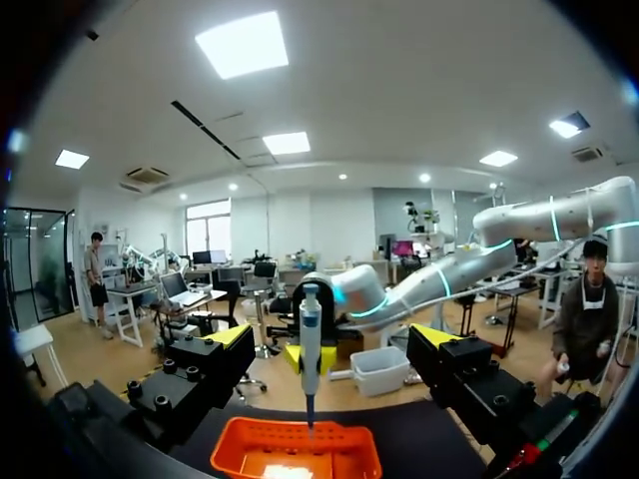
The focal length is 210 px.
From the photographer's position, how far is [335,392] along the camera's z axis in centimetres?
146.7

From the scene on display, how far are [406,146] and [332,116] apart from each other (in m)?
1.440

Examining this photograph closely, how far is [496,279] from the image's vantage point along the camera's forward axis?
66.64 inches

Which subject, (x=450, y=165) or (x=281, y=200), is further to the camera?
(x=281, y=200)

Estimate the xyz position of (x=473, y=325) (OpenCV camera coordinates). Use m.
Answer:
(2.021, 1.071, 2.335)

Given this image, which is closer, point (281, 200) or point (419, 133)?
point (419, 133)

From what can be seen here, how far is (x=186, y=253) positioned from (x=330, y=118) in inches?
201.36

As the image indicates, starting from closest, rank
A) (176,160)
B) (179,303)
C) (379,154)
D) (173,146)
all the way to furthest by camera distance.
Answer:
(179,303)
(173,146)
(176,160)
(379,154)

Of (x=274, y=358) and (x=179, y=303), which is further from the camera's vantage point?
(x=274, y=358)

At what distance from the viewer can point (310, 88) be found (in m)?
1.564

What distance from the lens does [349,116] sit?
212.5 cm

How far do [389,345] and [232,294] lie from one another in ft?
5.278

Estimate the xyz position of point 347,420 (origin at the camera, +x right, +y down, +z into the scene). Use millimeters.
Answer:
(47, 436, 409)

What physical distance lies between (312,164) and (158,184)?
3236 millimetres

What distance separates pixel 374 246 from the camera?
5040mm

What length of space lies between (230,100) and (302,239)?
11.885 feet

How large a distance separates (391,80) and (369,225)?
148.05 inches

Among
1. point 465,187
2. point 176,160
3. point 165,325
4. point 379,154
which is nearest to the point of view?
point 165,325

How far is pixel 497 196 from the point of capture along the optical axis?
11.469ft

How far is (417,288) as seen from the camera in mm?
463

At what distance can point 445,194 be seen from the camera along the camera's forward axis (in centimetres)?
522.1

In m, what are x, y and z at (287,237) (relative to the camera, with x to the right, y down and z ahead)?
(-0.996, -0.293, 4.900)

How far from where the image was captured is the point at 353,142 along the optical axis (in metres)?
2.842
